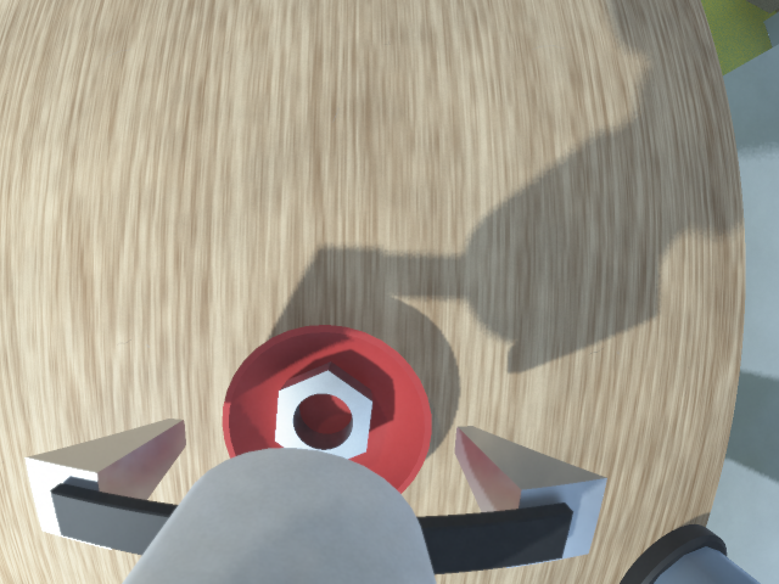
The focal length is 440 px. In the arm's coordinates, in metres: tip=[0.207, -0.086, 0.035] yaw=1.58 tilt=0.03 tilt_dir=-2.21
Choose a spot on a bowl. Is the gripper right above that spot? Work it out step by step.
Bowl: at (328, 414)
Spot straight below the gripper: (326, 408)
Offset right in the image: about 0.001 m
Offset up in the image: about -0.003 m
Image right, in the arm's axes = (cos(yaw), sin(yaw)) = (cos(1.58), sin(1.58)) = (-0.009, 1.000)
Image up, in the arm's axes = (-sin(yaw), cos(yaw)) = (-1.000, -0.009)
Move = offset right * image right + offset up * image up = 0.001 * (-0.009, 1.000) + (-0.003) * (-1.000, -0.009) = (0.003, 0.001) m
New position = tip + move = (0.207, -0.086) + (0.003, 0.001) = (0.210, -0.085) m
Distance to move = sqrt(0.003^2 + 0.001^2) = 0.003 m
Lined up (within 0.02 m)? 0.003 < 0.02, so yes
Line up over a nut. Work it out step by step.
Nut: at (334, 385)
Spot straight below the gripper: (326, 408)
Offset right in the image: about 0.004 m
Offset up in the image: about 0.017 m
Image right, in the arm's axes = (cos(yaw), sin(yaw)) = (cos(1.58), sin(1.58)) = (-0.009, 1.000)
Image up, in the arm's axes = (-sin(yaw), cos(yaw)) = (-1.000, -0.009)
Move = offset right * image right + offset up * image up = 0.004 * (-0.009, 1.000) + 0.017 * (-1.000, -0.009) = (-0.017, 0.004) m
New position = tip + move = (0.207, -0.086) + (-0.017, 0.004) = (0.190, -0.082) m
Distance to move = sqrt((-0.017)^2 + 0.004^2) = 0.017 m
Lined up to begin with (within 0.02 m)? 0.017 < 0.02, so yes
